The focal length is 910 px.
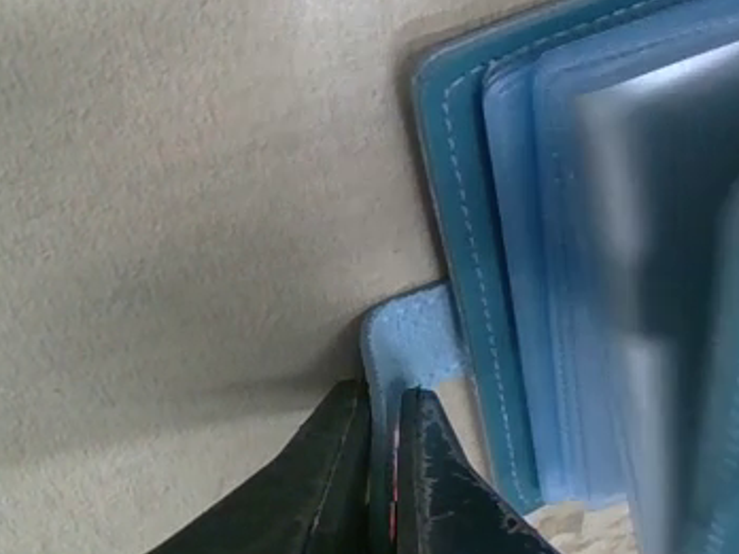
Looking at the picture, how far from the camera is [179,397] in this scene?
0.475 feet

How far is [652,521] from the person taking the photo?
157 millimetres

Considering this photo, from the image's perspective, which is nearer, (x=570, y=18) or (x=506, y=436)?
(x=570, y=18)

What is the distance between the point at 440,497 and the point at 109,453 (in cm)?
7.1

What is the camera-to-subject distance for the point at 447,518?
0.089 m

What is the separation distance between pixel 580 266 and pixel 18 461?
9.0 centimetres

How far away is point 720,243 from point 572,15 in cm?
4.2

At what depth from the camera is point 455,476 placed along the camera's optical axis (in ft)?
0.334

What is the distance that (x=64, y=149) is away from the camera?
11.5cm

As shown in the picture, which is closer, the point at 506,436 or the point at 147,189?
the point at 147,189

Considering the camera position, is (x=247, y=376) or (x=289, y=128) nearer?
(x=289, y=128)

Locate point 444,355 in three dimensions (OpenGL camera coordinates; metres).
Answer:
(0.012, -0.012, -0.146)

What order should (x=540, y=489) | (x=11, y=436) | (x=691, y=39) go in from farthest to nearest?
(x=540, y=489) > (x=11, y=436) > (x=691, y=39)

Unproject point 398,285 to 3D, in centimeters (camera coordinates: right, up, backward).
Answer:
(0.5, -0.1, -14.3)

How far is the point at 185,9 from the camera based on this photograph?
0.353ft

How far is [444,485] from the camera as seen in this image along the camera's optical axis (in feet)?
0.327

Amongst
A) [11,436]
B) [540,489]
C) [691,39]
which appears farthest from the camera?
[540,489]

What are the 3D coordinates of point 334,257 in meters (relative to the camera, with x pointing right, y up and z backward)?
(-0.005, 0.003, -0.136)

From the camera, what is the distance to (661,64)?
115 millimetres

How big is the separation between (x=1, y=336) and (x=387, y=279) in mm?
55

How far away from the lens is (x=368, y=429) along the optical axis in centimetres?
13.1

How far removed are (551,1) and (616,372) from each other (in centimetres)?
5.8

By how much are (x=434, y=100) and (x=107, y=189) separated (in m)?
0.044
